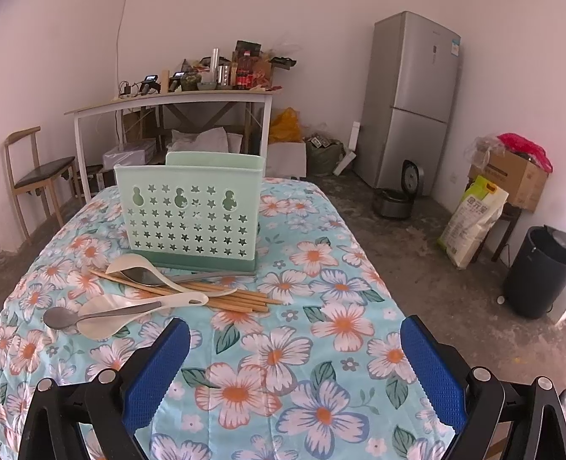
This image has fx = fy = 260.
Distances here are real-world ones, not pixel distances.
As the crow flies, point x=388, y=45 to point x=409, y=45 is 24 centimetres.
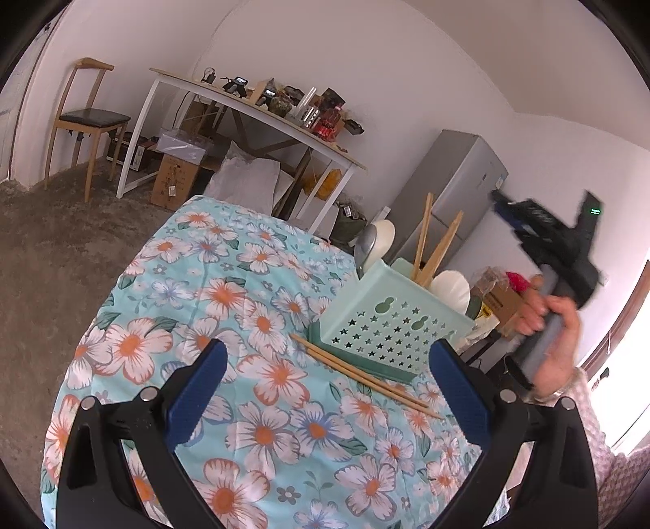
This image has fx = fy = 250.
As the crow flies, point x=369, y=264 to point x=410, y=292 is 6 centimetres.
